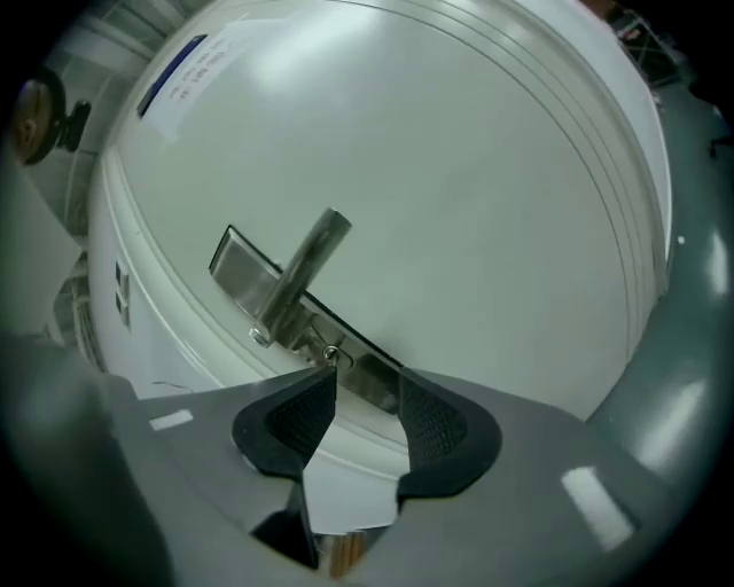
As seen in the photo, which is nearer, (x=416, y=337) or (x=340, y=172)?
(x=340, y=172)

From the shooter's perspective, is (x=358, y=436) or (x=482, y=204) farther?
(x=358, y=436)

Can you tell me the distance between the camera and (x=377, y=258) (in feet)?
0.517

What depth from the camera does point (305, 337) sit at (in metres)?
0.168

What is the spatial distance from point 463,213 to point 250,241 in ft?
0.708

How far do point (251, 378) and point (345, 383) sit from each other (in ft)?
0.459

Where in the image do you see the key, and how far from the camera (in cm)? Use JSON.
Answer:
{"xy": [332, 355], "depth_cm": 17.1}

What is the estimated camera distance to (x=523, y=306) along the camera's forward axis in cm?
15.8

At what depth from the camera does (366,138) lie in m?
0.134

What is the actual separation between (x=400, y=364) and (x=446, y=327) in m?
0.063

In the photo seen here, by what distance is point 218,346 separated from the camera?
0.195m

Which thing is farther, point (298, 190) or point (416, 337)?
point (416, 337)

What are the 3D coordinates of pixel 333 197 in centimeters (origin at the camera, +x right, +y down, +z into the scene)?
(-3.0, -8.4, 14.8)

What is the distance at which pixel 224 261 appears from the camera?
15.9 centimetres

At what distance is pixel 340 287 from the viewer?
16.5cm

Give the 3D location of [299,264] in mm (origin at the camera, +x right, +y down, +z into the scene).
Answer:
(-45, -16, 113)

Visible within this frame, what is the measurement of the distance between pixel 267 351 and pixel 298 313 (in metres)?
0.076

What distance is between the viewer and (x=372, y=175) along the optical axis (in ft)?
0.466
